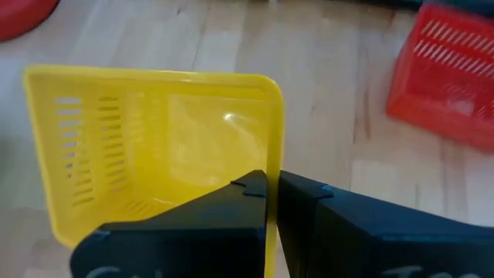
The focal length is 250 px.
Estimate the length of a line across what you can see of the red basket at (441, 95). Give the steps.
Actual span ≈ 12.8 cm
Opposite edges: (437, 132), (473, 15)
Span in the image = √((473 - 437)² + (132 - 15)²) = 122 px
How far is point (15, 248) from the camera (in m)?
0.23
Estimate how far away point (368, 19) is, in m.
0.33
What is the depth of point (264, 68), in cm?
29.9
